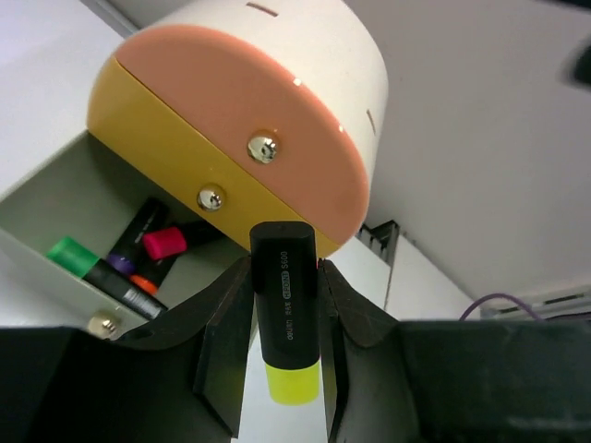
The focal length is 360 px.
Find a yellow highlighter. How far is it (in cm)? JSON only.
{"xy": [282, 245], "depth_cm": 12.9}
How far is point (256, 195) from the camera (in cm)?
28.4
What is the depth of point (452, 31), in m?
0.430
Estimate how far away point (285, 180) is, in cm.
26.6
